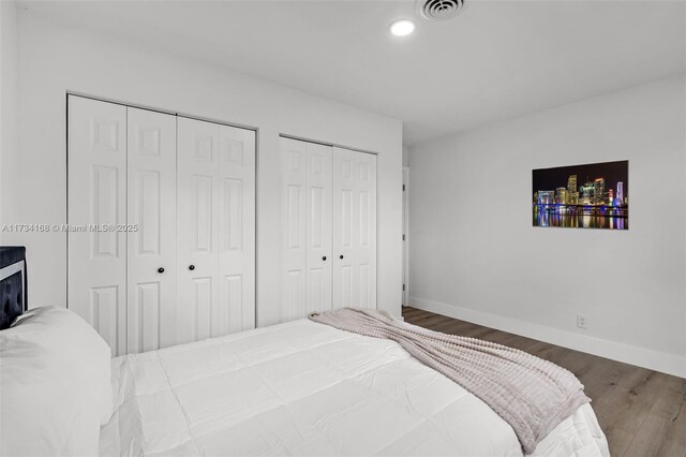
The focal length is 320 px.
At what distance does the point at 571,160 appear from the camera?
134 inches

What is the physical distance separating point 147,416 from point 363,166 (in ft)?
9.54

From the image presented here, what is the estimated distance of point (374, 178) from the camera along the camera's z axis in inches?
144

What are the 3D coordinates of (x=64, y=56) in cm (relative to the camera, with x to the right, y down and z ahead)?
(-178, -110, 205)

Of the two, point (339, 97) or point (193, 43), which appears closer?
point (193, 43)

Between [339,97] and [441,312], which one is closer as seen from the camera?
[339,97]

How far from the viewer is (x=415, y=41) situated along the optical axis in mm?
2250

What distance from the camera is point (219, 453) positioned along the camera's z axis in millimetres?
1039

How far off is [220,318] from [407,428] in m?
1.92

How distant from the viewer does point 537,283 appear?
3.70 metres

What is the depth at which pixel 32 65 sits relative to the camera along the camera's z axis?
1.96 m

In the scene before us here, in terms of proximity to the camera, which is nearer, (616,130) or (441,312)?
(616,130)

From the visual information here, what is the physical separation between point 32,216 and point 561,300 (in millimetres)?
4611

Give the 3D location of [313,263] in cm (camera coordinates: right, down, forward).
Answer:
(-29, 35, 320)

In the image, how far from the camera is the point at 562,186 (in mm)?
3482

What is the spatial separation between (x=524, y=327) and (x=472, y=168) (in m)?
2.08

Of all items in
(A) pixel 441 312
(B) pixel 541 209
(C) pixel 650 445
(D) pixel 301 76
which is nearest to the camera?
(C) pixel 650 445

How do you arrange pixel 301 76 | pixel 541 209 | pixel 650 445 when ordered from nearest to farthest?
1. pixel 650 445
2. pixel 301 76
3. pixel 541 209

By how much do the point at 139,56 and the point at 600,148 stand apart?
164 inches

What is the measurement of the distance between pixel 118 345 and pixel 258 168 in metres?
1.67

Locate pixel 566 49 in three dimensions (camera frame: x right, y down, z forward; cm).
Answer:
(164, -131, 236)

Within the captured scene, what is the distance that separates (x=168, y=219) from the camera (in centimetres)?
240

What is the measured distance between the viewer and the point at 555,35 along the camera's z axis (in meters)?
2.18
